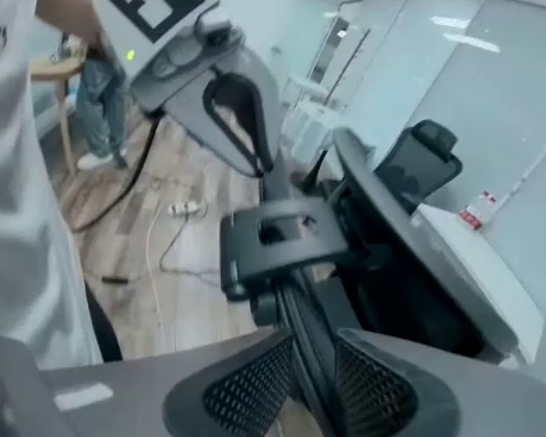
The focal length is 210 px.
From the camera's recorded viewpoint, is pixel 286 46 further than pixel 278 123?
Yes

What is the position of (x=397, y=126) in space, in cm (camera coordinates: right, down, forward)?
(105.1, -83.5, 156.7)

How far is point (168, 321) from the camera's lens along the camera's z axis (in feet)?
2.769

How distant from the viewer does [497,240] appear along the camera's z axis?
2.502ft

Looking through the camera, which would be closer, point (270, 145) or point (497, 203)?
point (270, 145)

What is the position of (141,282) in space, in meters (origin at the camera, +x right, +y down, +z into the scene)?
(-0.627, 0.289, 0.934)

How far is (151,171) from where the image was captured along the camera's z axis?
1.511m

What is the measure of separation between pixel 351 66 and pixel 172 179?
2476 mm

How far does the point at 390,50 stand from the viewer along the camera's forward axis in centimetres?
163.9

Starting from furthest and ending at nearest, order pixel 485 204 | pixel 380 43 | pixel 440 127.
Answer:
pixel 380 43
pixel 440 127
pixel 485 204

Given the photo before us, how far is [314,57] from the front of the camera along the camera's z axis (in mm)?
3369

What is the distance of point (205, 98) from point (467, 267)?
90.4 cm

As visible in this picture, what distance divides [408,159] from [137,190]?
5.799 feet

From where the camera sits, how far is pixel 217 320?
0.909 metres

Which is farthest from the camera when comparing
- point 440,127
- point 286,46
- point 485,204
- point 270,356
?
point 286,46

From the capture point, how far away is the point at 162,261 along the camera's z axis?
104.5cm

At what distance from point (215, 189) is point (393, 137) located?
154.0 centimetres

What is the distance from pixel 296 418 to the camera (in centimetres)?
64.9

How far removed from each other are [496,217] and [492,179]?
0.762ft

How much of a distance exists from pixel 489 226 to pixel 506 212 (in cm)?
12.9

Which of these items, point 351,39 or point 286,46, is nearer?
point 351,39

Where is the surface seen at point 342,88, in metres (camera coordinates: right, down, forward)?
(0.834, -1.706, 2.414)

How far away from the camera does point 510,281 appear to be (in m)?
0.575
